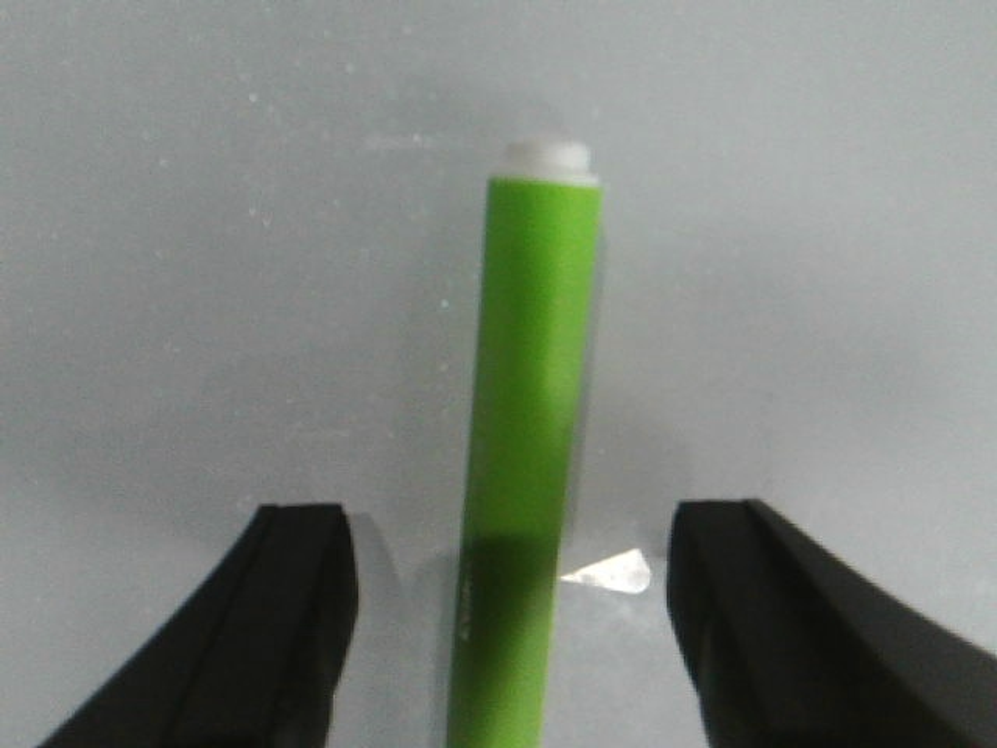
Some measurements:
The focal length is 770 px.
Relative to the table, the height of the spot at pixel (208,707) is 0.050 metres.
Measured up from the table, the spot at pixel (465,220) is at 0.000 metres.
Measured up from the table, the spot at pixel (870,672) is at 0.049 metres.
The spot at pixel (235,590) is 0.032 metres above the table.
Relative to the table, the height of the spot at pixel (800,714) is 0.051 metres.
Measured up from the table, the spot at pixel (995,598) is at 0.000 metres.
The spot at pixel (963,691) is 0.054 metres above the table.
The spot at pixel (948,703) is 0.055 metres above the table.
